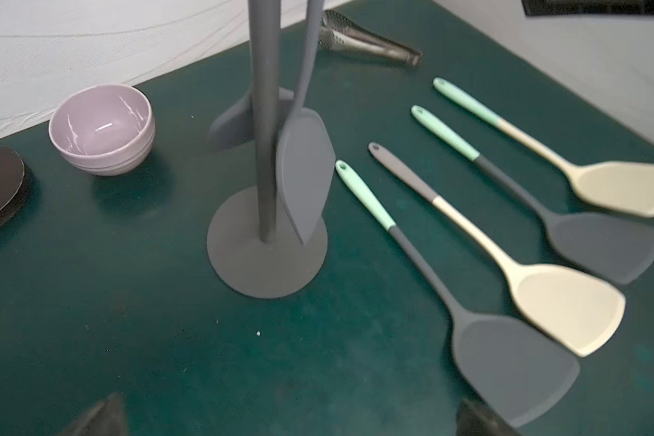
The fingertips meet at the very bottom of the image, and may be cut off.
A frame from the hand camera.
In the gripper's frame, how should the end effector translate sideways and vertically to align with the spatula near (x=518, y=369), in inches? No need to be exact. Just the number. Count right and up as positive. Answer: (8, -7)
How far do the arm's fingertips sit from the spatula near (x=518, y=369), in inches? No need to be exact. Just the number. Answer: 12
